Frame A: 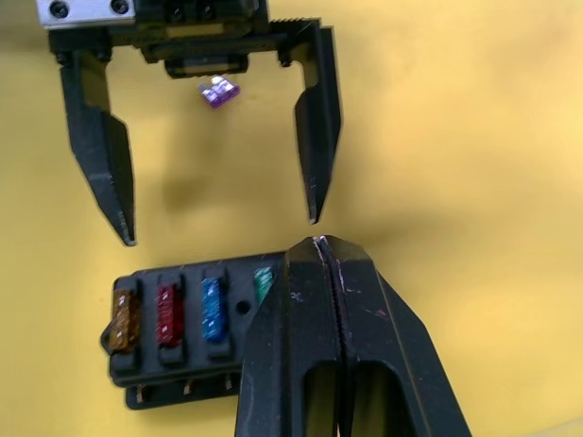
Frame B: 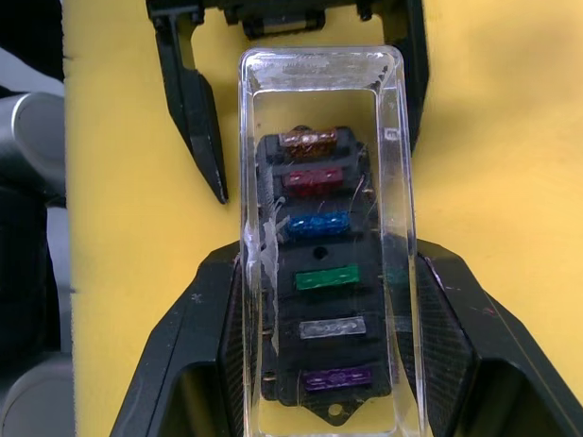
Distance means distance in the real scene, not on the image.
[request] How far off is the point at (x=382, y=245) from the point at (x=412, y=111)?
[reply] 64 millimetres.
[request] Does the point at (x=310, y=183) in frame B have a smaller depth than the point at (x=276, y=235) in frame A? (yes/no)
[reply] Yes.
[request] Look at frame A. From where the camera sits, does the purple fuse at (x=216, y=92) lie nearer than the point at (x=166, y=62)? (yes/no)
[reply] No.
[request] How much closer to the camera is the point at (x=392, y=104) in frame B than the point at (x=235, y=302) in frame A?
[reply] 24 millimetres.
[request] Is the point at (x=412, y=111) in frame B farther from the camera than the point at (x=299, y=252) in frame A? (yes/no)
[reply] Yes.
